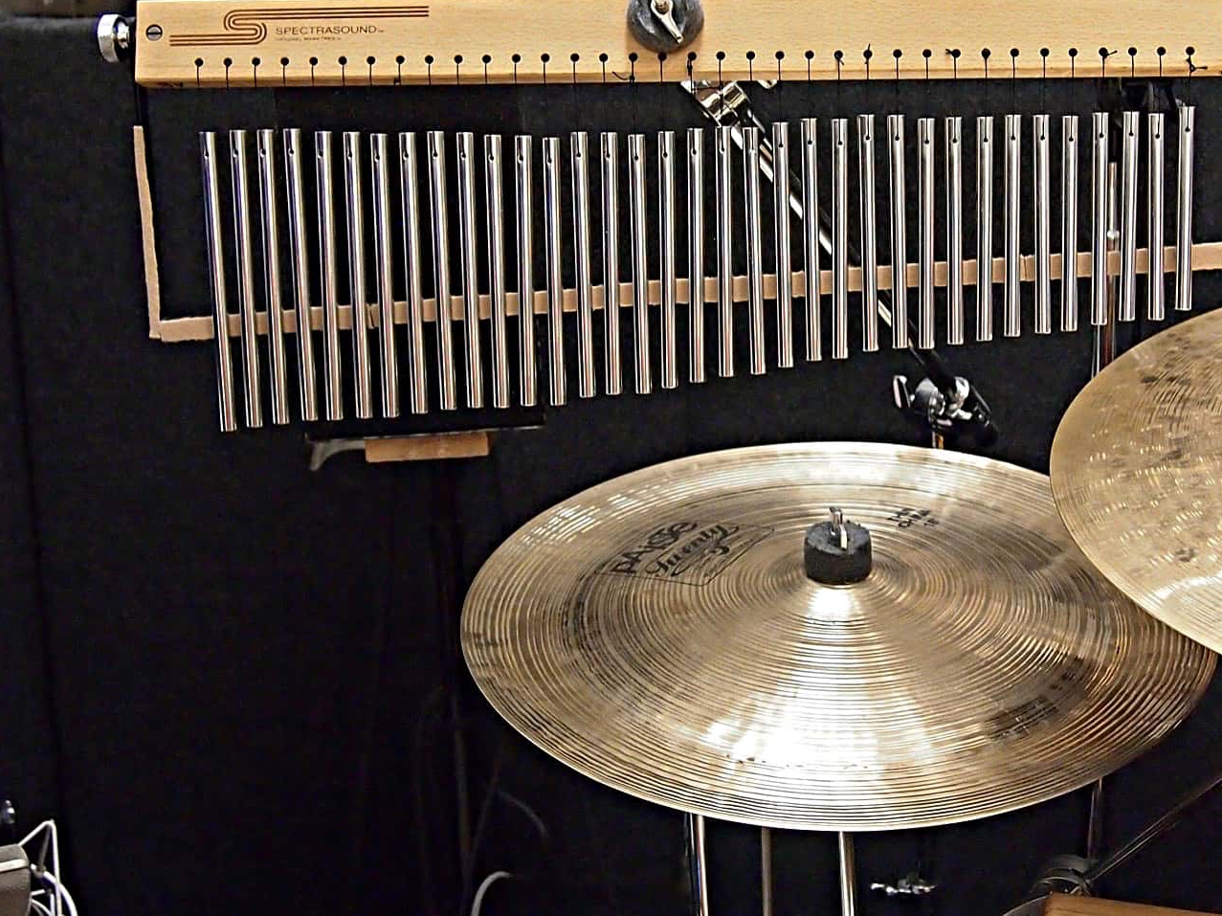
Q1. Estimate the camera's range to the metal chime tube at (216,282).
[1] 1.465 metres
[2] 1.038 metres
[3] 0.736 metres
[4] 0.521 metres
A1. 2

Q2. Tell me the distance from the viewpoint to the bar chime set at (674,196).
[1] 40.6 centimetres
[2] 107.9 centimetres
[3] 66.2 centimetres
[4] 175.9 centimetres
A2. 2

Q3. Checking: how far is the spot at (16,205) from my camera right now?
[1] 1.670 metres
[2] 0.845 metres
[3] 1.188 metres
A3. 3

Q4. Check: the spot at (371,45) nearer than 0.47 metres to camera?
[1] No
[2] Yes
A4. 1

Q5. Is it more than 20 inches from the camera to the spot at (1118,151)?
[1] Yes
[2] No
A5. 1

